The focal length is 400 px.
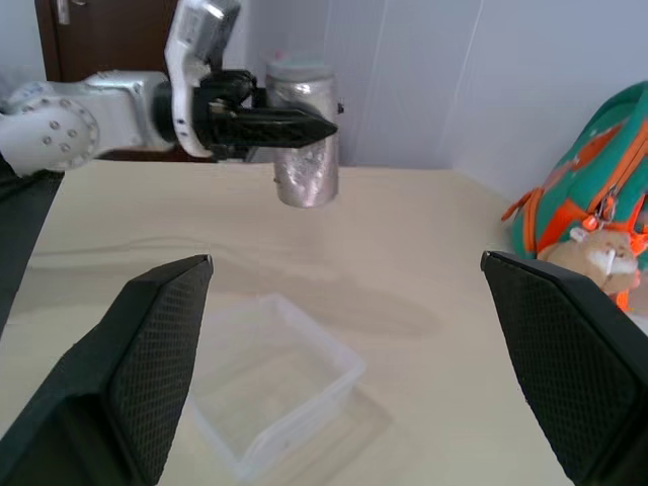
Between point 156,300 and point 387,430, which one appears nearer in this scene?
point 156,300

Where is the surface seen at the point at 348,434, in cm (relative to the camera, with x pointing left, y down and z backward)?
(-2.1, 14.0, -28.6)

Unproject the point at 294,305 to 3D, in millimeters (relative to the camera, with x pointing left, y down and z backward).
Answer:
(25, 63, -393)

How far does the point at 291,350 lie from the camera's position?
34.4cm

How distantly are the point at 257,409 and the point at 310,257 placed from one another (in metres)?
0.235

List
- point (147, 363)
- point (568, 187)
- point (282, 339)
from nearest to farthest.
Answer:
point (147, 363) < point (282, 339) < point (568, 187)

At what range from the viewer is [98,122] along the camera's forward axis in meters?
0.291

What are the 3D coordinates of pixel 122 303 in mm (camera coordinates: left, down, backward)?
(35, 11, -71)

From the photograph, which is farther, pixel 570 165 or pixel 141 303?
pixel 570 165

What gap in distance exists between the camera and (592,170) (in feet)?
1.644

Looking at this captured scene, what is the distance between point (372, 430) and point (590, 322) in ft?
0.856

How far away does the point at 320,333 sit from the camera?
0.358 metres

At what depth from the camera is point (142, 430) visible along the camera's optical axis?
6.3 cm

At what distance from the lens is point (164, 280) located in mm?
77

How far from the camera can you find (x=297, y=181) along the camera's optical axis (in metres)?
0.332

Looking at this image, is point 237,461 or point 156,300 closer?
point 156,300

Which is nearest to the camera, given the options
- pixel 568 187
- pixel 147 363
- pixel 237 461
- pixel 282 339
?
pixel 147 363

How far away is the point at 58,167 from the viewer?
0.294 metres

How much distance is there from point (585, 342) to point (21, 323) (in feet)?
1.286

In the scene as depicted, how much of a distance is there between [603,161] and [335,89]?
1.300 feet

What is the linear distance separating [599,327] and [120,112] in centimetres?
32.1

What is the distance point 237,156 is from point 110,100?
98mm

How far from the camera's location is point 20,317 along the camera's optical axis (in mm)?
330
